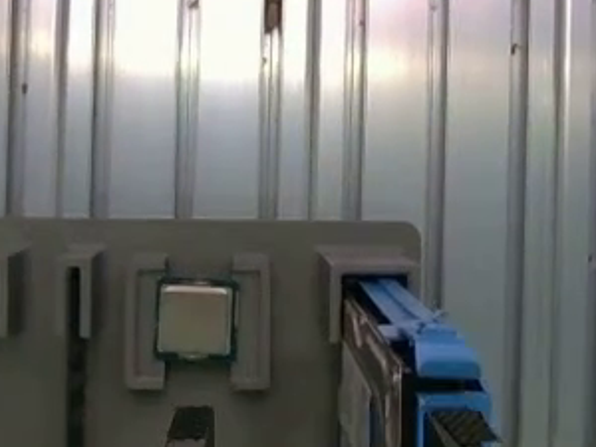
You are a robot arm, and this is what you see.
* **the surface at 577,326 farther than the disk at pixel 404,352 by:** 15.4 centimetres
* **3D distance between the surface at 151,398 and the disk at pixel 404,352:** 17.0 centimetres
* **estimated depth of the surface at 171,390:** 37.0 centimetres
* **viewer distance to the surface at 501,30:** 37.6 centimetres
* **the surface at 239,96 camera depth:** 37.0 centimetres
* **viewer distance to the surface at 6,420:** 36.6 centimetres
* **depth of the surface at 573,400:** 39.4 centimetres
